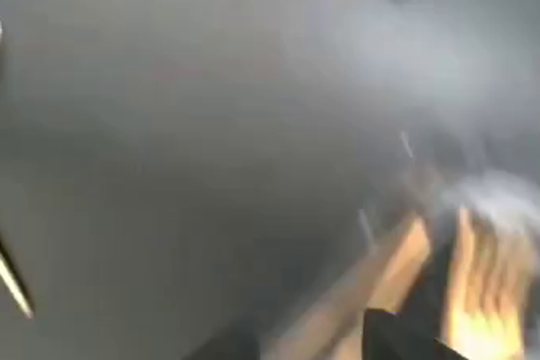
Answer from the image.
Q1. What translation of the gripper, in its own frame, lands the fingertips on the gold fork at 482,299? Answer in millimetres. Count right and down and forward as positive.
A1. (+82, +43, +100)

